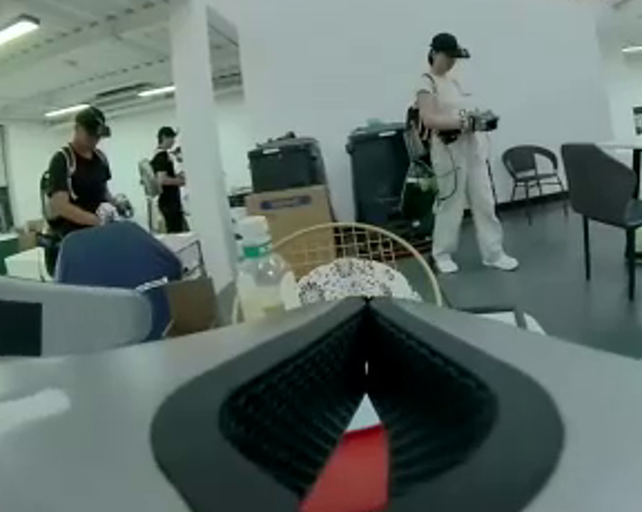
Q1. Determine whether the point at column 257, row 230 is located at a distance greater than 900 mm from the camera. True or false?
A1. false

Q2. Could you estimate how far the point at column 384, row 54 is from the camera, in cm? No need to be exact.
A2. 264

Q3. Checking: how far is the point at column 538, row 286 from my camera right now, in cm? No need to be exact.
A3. 170

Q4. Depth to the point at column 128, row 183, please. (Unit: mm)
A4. 4802

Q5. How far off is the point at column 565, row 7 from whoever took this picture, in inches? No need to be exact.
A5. 86

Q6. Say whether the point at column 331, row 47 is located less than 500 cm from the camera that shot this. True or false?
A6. true

